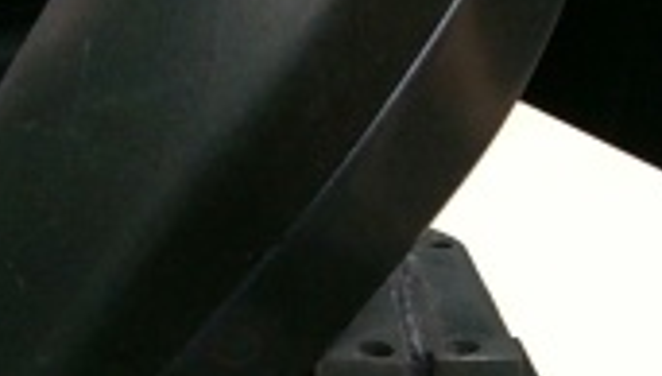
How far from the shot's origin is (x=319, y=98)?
7.8 cm

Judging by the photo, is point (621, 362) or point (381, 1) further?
point (621, 362)

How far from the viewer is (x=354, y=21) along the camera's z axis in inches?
3.08

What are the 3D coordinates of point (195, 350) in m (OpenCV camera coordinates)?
(-0.013, 0.015, 0.078)

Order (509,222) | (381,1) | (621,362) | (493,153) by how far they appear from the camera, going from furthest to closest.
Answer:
(493,153)
(509,222)
(621,362)
(381,1)

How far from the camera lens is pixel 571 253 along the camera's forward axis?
0.417 metres

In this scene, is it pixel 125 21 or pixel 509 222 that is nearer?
pixel 125 21

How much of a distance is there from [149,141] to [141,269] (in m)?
0.013

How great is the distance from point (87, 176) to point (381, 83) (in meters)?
0.030

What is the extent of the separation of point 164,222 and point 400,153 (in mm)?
23

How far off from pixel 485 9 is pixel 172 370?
45mm

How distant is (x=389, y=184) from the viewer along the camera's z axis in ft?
0.267

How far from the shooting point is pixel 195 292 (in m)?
0.078

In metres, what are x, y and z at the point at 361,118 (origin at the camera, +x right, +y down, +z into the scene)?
(0.003, -0.006, 0.079)

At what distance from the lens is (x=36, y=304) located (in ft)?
0.265

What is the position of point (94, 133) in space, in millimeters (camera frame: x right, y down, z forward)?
(-24, -5, 86)

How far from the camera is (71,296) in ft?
0.260

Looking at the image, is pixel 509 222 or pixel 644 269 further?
pixel 509 222

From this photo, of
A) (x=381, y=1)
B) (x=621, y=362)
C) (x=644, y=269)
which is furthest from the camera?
(x=644, y=269)

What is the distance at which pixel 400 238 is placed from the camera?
0.276 ft

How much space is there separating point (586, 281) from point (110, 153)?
348 mm

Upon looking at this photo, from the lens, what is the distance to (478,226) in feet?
1.435
